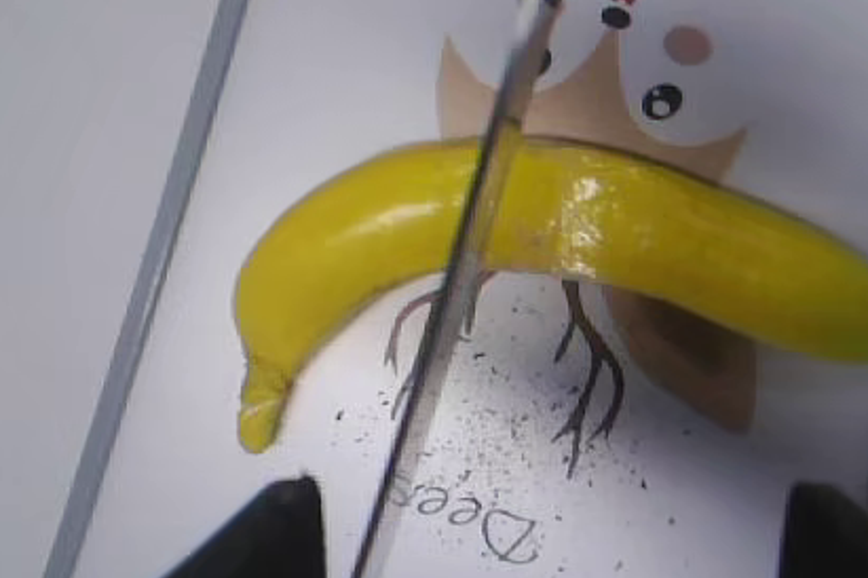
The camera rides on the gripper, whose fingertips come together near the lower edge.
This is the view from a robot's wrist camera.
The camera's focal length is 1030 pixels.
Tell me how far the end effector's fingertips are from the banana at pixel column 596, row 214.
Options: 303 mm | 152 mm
152 mm
